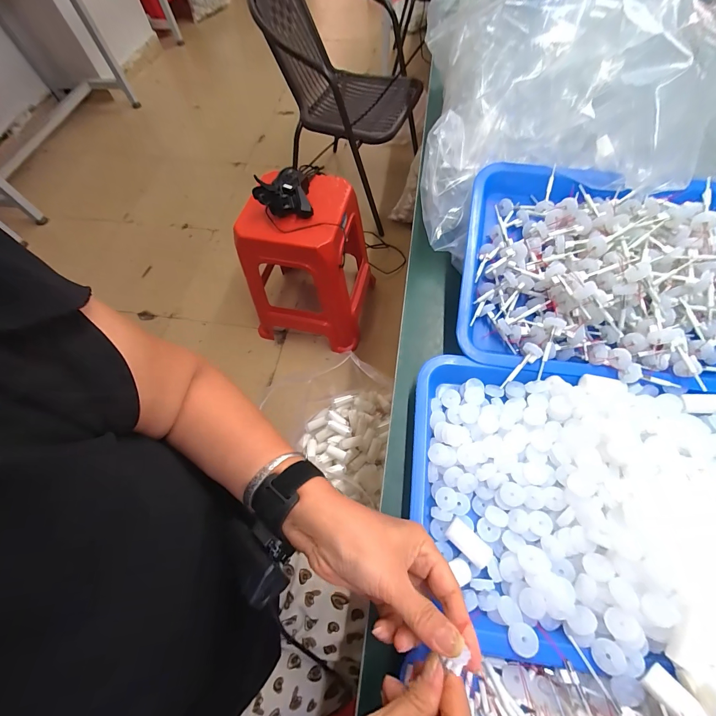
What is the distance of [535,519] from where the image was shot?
0.309 metres

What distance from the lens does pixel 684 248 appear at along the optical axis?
34.8cm

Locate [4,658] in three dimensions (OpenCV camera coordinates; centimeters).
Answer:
(-18.6, 15.8, 17.3)

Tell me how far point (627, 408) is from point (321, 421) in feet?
1.719

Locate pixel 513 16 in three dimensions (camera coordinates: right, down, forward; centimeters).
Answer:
(21.3, -47.0, 45.5)

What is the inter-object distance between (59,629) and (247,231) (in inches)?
34.99

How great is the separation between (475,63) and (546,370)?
470 mm

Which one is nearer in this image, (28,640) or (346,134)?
(28,640)

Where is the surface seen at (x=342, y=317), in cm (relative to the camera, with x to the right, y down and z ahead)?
(-5.6, -14.5, 118.2)

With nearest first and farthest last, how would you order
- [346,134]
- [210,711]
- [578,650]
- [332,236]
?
1. [578,650]
2. [210,711]
3. [332,236]
4. [346,134]

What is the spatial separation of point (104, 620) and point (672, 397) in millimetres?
518

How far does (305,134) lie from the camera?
1.372 metres

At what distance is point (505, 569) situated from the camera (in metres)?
0.294

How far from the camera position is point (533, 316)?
388 mm

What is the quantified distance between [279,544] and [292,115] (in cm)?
263.4

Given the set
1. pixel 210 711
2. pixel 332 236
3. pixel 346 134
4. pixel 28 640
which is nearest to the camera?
pixel 28 640

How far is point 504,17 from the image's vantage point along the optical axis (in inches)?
17.88

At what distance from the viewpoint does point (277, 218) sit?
90.2 centimetres

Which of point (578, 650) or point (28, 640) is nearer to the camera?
point (28, 640)

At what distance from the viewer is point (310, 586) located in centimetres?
39.5

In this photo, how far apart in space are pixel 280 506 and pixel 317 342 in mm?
1054

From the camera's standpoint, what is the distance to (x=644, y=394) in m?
0.342
